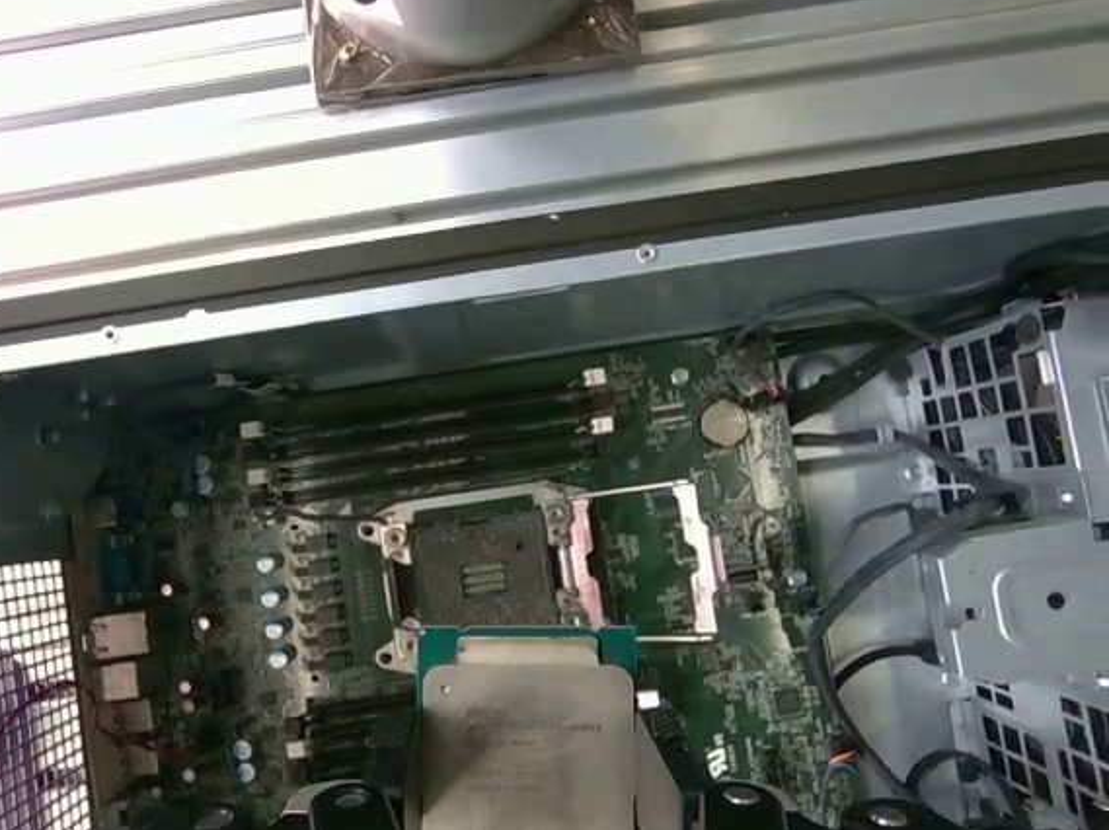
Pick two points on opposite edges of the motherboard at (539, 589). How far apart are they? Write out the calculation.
Actual size ≈ 30.1 cm
Edge pixels: (92, 622), (809, 570)
Apparent size = √((809 − 92)² + (622 − 570)²) = 719 px
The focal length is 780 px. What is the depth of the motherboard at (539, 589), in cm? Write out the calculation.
Depth = focal length × actual size ÷ apparent size = 780 × 30.1 ÷ 719 = 32.7 cm
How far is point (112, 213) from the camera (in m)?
0.376
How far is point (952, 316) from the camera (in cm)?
33.1
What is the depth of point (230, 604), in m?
0.338
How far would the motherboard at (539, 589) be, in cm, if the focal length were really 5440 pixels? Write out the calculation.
Depth = focal length × actual size ÷ apparent size = 5440 × 30.1 ÷ 719 = 227.7 cm
